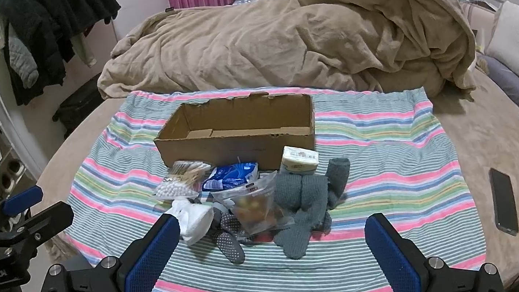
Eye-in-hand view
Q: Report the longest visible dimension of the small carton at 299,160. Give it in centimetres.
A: Estimated 4.6 cm.
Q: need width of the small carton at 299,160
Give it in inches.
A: About 1.3 in across.
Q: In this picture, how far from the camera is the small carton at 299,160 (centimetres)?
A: The camera is 28.1 cm from the small carton at 299,160.
